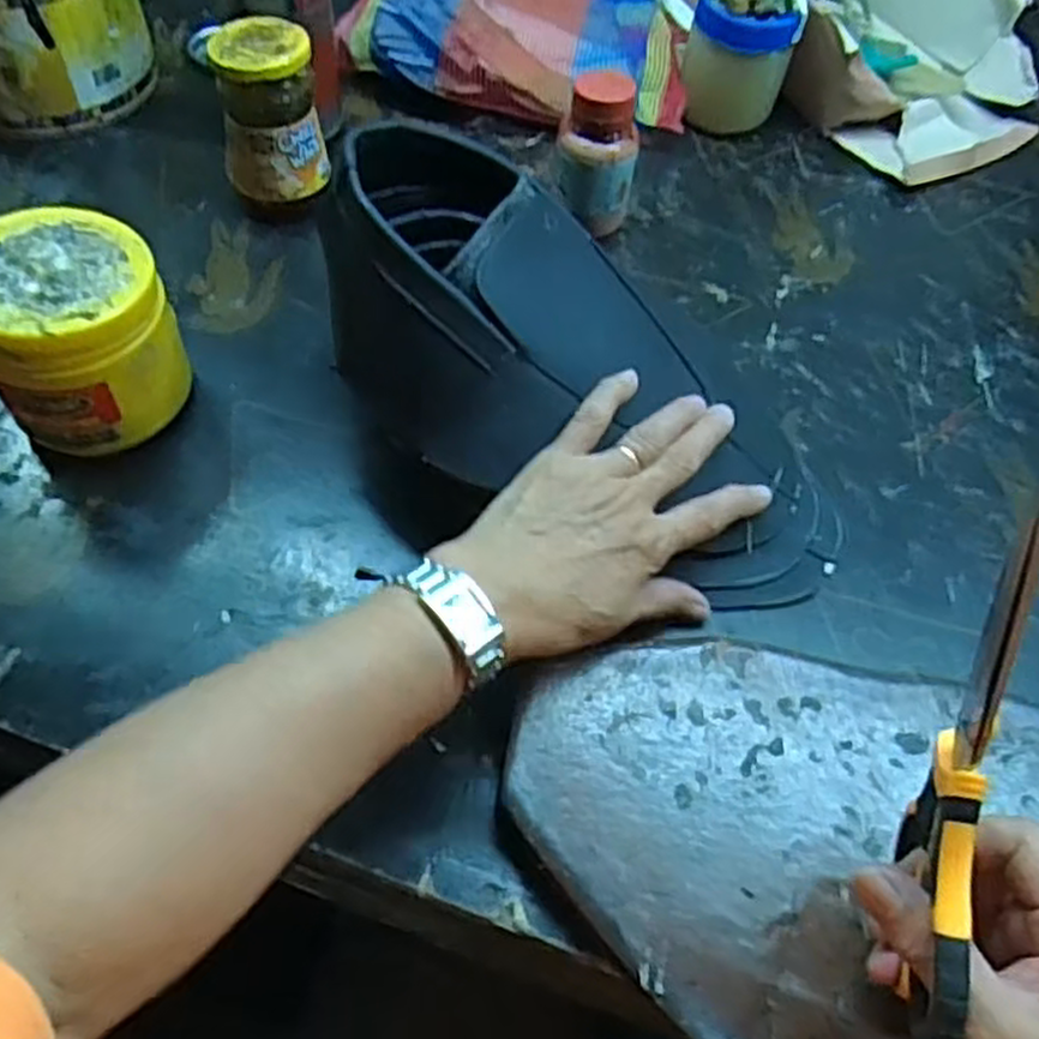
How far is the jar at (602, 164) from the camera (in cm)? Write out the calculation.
Edges: (597, 70), (597, 238)
Real span ≈ 10.6 cm
Span in pixels = 238 - 70 = 168 px
Focal length ≈ 920 px
Depth = focal length * real span / span in pixels = 920 * 10.6 / 168 = 58.0 cm
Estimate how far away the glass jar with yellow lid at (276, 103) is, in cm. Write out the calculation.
Edges: (251, 15), (283, 214)
Real span ≈ 12.5 cm
Span in pixels = sqrt((283 - 251)^2 + (214 - 15)^2) = 202 px
Depth = focal length * real span / span in pixels = 920 * 12.5 / 202 = 56.9 cm
